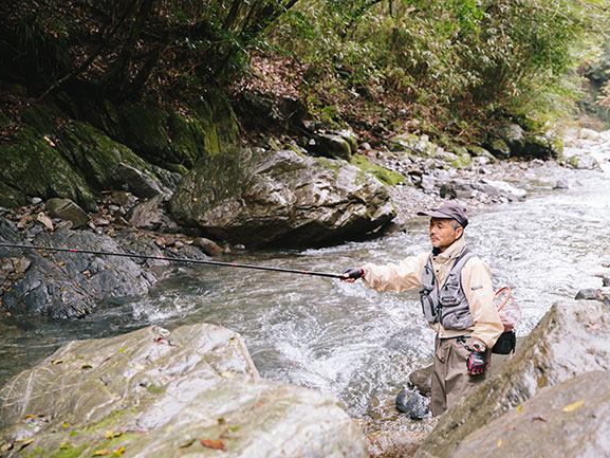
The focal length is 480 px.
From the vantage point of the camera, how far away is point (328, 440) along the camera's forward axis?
65.3 inches

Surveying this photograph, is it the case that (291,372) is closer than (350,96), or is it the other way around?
(291,372)

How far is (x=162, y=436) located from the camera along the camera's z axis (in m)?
1.77

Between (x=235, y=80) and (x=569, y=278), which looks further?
(x=235, y=80)

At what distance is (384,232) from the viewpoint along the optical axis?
896 centimetres

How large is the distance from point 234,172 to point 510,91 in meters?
15.2

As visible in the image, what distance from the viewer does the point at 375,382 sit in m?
4.24

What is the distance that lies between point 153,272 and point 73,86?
4057 millimetres

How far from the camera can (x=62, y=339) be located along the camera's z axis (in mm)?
4820

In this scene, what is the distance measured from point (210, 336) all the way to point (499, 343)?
1.79 meters

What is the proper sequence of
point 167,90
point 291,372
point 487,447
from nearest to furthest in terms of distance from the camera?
point 487,447 < point 291,372 < point 167,90

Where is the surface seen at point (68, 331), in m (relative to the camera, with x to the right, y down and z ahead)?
(-2.41, 1.05, 4.98)

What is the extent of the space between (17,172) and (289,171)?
12.9 feet

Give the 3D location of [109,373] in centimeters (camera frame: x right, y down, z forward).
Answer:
(-101, 75, 251)

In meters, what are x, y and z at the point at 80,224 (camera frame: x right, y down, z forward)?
(-3.13, -0.06, 6.82)

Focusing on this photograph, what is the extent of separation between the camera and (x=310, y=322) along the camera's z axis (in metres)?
5.45

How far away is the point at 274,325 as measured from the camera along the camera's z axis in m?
5.36

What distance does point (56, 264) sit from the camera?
19.0 feet

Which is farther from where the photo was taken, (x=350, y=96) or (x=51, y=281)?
(x=350, y=96)

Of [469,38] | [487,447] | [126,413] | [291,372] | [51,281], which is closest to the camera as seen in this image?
[487,447]

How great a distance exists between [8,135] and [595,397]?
776 cm

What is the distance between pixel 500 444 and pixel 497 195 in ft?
37.6

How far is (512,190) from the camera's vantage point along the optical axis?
12.6 meters
